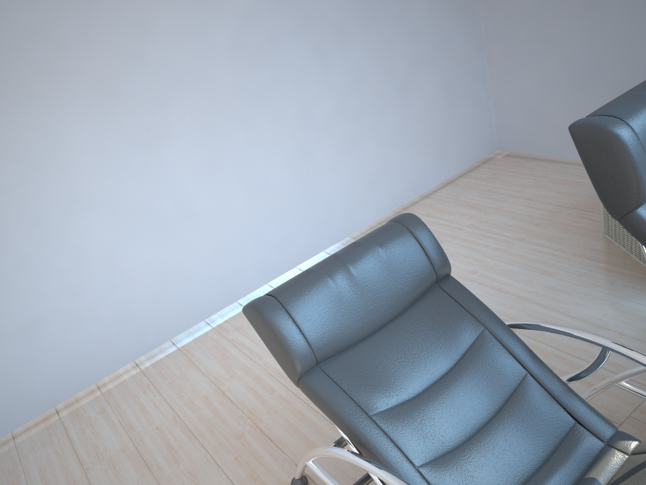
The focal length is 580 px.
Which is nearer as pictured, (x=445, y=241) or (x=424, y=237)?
(x=424, y=237)

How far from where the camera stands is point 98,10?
2986mm

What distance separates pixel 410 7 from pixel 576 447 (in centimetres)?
327

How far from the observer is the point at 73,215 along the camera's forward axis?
3.14m

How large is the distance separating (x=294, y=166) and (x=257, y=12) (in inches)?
38.3

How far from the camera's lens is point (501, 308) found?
3113 mm

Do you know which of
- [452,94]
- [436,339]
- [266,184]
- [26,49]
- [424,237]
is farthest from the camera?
[452,94]

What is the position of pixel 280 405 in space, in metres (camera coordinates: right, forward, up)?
(-0.21, 2.89, -0.81)

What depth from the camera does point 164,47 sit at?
3.22m

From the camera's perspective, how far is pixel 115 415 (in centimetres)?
316

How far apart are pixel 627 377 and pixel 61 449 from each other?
2.69 m

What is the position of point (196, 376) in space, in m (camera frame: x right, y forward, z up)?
(-0.71, 3.29, -0.75)

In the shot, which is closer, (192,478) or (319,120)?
(192,478)

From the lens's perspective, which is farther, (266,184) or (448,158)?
(448,158)

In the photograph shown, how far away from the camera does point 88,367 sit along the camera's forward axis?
3.38 m

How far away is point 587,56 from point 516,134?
2.96ft

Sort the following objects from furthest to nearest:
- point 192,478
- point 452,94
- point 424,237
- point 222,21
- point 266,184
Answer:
point 452,94
point 266,184
point 222,21
point 192,478
point 424,237

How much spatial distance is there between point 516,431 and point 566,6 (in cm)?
321

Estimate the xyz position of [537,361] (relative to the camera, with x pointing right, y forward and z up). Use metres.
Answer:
(0.71, 1.94, -0.40)

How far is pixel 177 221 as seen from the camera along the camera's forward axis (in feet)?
11.4

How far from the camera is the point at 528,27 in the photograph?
4.25 meters

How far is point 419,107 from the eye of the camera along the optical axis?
4.39 meters

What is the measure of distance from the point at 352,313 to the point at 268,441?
1047mm
